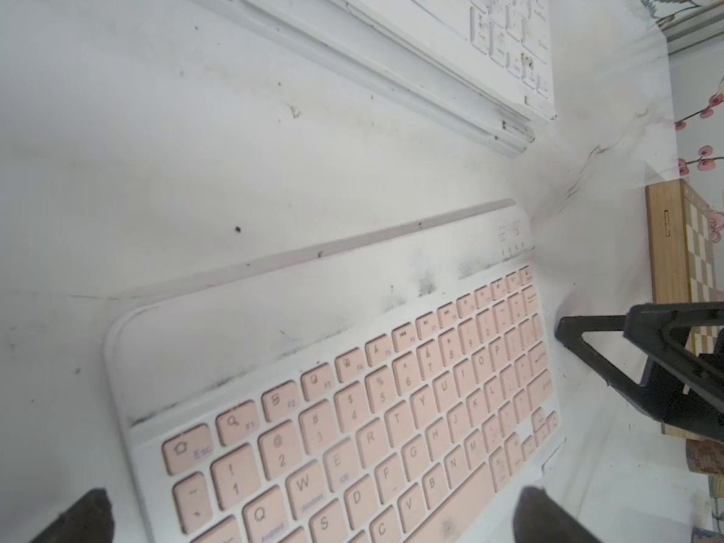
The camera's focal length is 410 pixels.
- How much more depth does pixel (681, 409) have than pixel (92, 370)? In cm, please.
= 16.3
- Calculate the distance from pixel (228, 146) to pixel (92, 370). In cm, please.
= 7.8
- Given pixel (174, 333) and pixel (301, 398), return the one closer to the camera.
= pixel (174, 333)
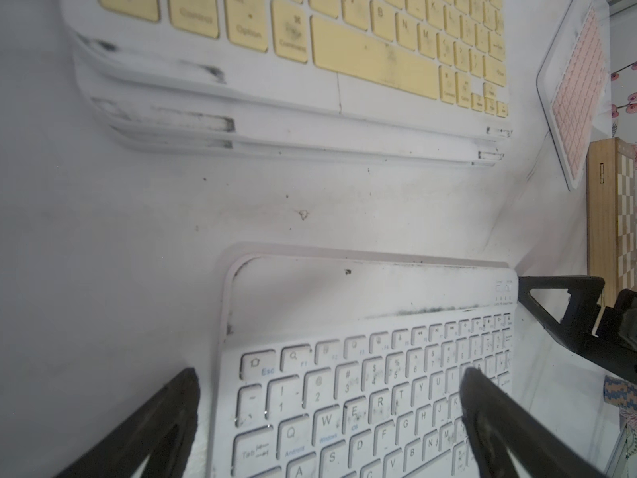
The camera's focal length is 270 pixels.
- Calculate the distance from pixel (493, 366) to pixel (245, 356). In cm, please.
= 19.7
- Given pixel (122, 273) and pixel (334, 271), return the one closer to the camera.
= pixel (122, 273)
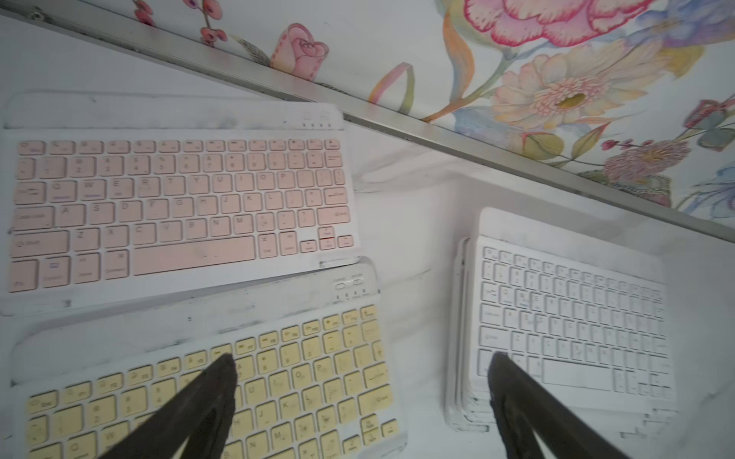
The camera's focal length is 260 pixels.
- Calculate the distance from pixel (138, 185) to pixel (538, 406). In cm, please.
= 26.5
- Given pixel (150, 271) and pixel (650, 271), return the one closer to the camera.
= pixel (150, 271)
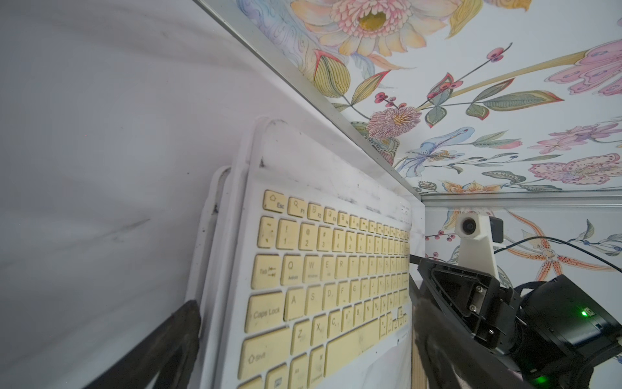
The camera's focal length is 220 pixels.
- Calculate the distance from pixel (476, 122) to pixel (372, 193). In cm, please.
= 27.0
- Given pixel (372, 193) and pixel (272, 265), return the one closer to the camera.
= pixel (272, 265)
